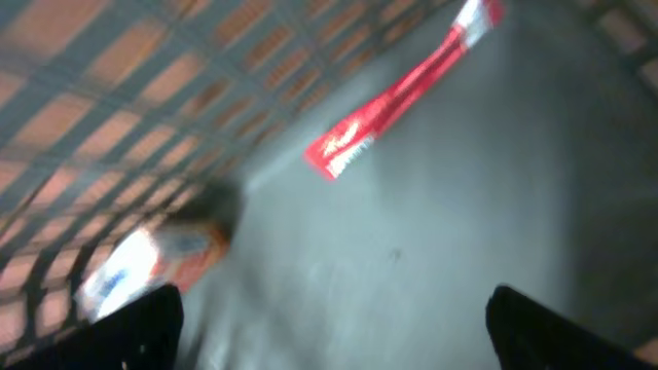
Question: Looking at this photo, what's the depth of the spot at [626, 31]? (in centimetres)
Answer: 18.8 cm.

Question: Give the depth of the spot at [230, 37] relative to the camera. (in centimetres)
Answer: 13.1 cm.

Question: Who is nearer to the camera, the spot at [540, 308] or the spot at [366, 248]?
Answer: The spot at [540, 308].

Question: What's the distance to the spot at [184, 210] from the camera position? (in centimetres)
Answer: 24.4 cm.

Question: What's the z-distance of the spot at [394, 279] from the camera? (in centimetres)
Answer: 23.2 cm.

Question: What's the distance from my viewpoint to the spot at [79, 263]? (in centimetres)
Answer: 21.0 cm.

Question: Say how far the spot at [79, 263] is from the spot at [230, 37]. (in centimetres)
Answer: 18.0 cm.

